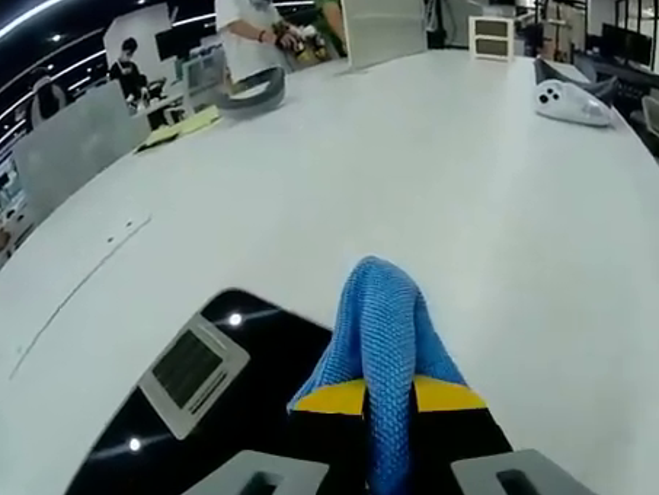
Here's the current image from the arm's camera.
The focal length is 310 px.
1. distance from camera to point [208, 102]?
Around 225.6 cm
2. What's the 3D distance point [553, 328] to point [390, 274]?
Around 9.6 cm
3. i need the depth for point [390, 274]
Around 13.6 cm
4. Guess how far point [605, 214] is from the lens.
Around 17.8 cm
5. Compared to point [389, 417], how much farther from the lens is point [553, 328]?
Around 4.8 cm
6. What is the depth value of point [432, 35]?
Around 148.6 cm
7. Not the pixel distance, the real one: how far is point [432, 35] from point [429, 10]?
Around 17.1 cm
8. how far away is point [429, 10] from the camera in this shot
Around 137.3 cm
